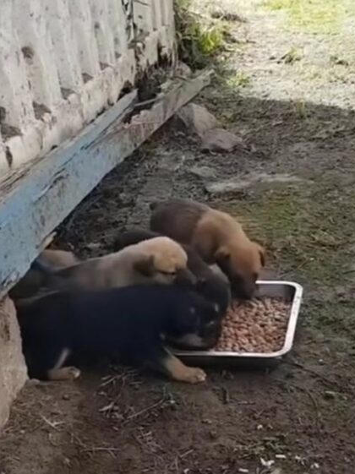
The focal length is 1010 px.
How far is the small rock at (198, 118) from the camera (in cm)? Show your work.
Edges: (186, 104), (208, 131)
Real span ~ 19.1 cm
Span in the image = sqrt((208 - 186)**2 + (131 - 104)**2) = 35 px
Distance from the camera = focal length * real span / span in the image = 1010 * 19.1 / 35 = 551.2 cm
